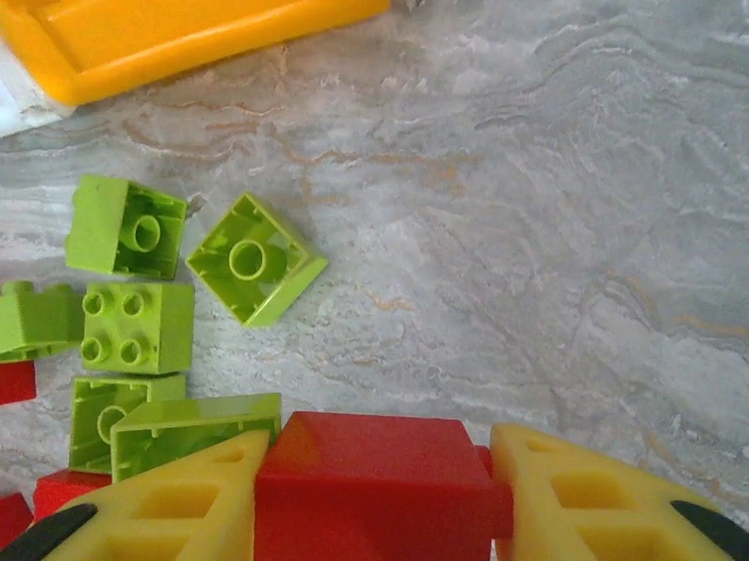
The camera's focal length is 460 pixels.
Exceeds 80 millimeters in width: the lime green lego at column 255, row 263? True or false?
false
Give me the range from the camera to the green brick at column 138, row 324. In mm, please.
157
